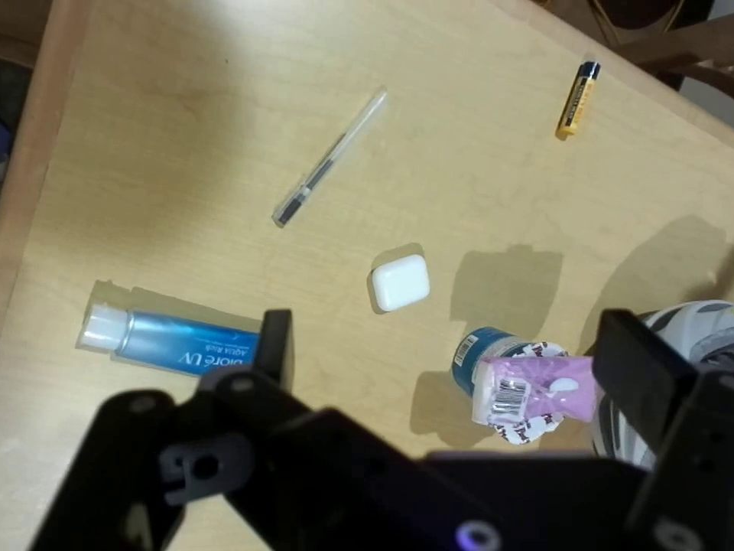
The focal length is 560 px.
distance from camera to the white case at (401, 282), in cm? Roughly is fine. About 50 centimeters.
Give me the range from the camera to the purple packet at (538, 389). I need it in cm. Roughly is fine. About 47 centimeters.
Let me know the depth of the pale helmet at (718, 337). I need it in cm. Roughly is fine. About 54 centimeters.
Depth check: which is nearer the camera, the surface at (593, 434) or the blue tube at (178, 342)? The blue tube at (178, 342).
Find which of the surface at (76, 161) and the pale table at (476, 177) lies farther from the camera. The pale table at (476, 177).
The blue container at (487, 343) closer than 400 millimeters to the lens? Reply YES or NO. NO.
